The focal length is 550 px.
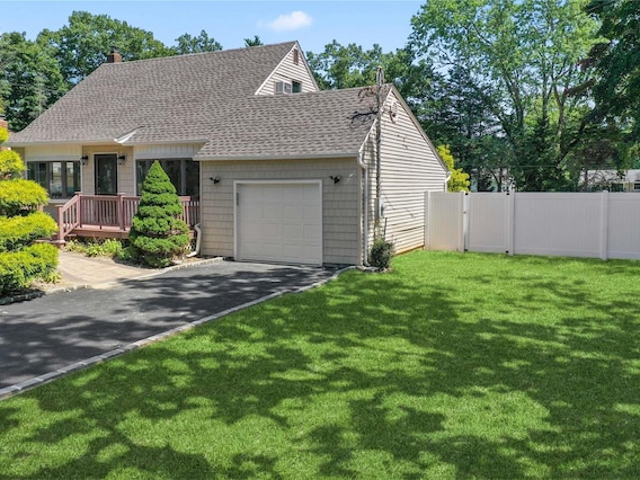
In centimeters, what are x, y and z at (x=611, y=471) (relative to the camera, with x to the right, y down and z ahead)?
(198, 157, 371)

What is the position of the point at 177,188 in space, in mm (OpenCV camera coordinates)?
(-4194, -1508, 16102)

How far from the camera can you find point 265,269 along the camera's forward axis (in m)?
12.8

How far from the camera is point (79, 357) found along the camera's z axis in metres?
6.27

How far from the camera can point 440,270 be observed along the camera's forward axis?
40.7ft

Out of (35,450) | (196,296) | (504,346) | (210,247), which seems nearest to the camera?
(35,450)

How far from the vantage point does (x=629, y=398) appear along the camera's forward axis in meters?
4.98

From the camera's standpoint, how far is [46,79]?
134 ft

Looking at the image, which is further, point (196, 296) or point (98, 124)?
point (98, 124)

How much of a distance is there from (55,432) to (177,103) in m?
15.8

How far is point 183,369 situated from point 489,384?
10.3 ft

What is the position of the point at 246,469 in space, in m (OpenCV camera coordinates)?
(-0.51, 1.59, 3.81)

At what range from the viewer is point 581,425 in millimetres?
4425

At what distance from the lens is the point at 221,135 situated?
590 inches

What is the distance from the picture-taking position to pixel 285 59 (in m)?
19.3

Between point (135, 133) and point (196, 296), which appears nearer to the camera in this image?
point (196, 296)

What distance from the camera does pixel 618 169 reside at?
28031mm

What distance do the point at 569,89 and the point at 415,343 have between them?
29.3m

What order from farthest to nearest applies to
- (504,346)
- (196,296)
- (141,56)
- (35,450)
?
(141,56)
(196,296)
(504,346)
(35,450)

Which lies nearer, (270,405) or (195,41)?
(270,405)

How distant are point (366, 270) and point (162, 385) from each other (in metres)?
7.51

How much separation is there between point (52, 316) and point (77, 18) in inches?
1923

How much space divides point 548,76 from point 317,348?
111 ft
